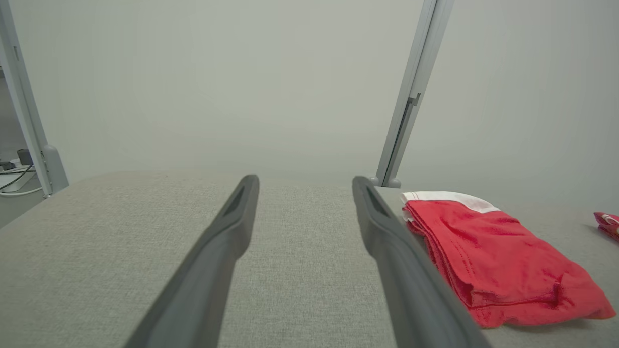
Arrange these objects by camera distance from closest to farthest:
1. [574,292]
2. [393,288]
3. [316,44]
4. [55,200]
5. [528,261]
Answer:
[393,288], [574,292], [528,261], [55,200], [316,44]

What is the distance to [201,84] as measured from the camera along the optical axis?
61.9 cm

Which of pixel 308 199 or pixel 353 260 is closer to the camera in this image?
pixel 353 260

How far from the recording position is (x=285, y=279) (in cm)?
24.5

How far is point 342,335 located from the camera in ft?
0.669

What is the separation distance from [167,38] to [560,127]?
1.106 meters

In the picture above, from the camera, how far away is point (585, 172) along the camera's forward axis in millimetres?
756

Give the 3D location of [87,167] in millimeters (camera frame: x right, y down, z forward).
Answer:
(-667, -19, 724)

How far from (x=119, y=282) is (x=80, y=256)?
64mm

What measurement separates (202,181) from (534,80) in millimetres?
854

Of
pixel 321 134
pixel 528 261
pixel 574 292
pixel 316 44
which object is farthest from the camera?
pixel 321 134

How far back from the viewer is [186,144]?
2.280ft

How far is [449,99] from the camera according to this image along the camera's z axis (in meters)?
0.649

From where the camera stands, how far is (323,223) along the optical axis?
12.96 inches

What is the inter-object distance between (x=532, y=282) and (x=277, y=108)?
0.591 m

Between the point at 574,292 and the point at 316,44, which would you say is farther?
the point at 316,44

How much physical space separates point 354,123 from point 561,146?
658 mm

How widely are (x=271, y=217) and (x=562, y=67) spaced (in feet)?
2.782

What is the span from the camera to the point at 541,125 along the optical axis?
68.3cm

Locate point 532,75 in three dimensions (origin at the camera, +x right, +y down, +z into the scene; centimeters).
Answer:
(59.4, -26.3, 61.7)

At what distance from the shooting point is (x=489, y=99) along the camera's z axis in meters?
0.648

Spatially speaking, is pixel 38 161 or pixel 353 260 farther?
pixel 38 161

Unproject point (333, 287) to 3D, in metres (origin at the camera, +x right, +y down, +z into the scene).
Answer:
(0.023, 0.111, 0.242)
